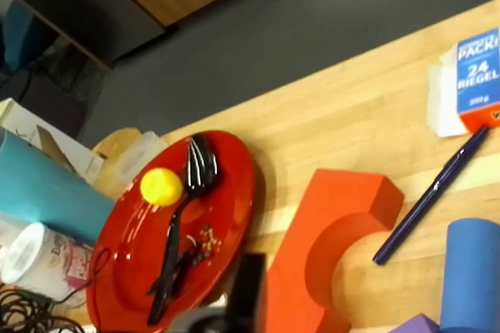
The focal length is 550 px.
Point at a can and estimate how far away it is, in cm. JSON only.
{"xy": [45, 268], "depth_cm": 63.4}
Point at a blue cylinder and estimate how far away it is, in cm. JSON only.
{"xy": [474, 268], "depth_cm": 34.7}
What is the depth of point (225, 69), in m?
2.99
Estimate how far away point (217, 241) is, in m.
0.58
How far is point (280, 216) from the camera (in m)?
0.54
